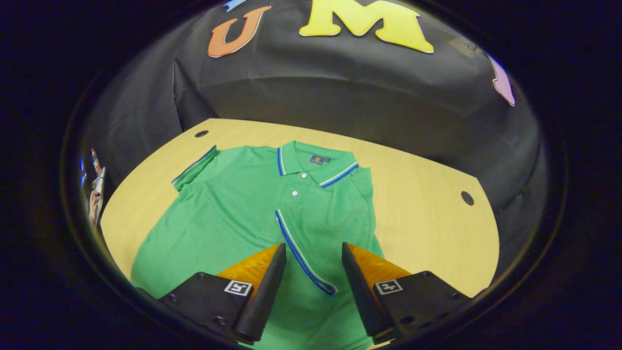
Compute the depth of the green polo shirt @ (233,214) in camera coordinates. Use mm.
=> It's 212 mm away.
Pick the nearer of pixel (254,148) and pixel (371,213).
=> Pixel (371,213) is the nearer one.
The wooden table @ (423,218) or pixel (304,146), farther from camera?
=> Pixel (304,146), I'd say.
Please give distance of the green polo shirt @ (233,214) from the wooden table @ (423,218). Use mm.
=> roughly 323 mm
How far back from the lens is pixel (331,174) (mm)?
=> About 297 mm from the camera.
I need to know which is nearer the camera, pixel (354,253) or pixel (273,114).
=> Pixel (354,253) is the nearer one.
